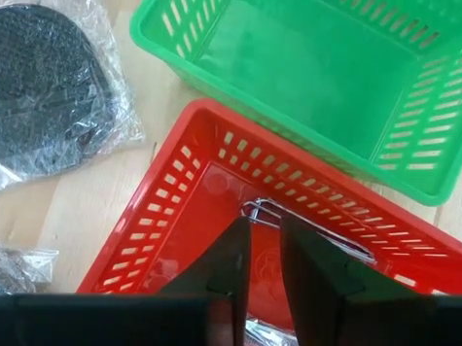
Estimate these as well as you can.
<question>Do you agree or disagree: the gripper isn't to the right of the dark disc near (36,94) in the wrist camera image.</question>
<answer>disagree</answer>
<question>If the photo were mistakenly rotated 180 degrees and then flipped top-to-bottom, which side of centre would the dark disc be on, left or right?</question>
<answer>right</answer>
